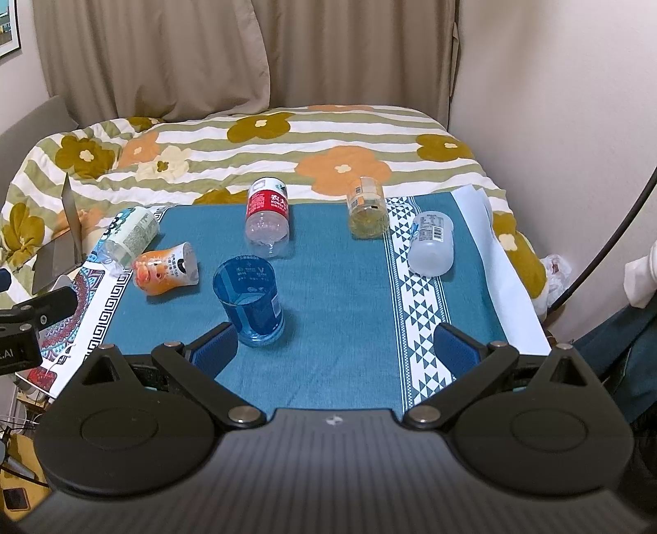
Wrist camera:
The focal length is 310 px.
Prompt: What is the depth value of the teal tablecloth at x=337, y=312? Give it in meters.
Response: 0.362 meters

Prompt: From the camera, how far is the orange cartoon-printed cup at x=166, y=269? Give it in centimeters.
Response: 34.8 centimeters

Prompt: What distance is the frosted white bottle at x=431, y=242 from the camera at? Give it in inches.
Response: 14.2 inches

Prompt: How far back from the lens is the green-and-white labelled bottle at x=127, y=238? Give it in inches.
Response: 15.1 inches

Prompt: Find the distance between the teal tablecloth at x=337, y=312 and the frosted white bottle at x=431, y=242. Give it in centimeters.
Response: 14.2 centimeters

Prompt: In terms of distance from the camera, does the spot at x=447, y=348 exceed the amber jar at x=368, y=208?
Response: no

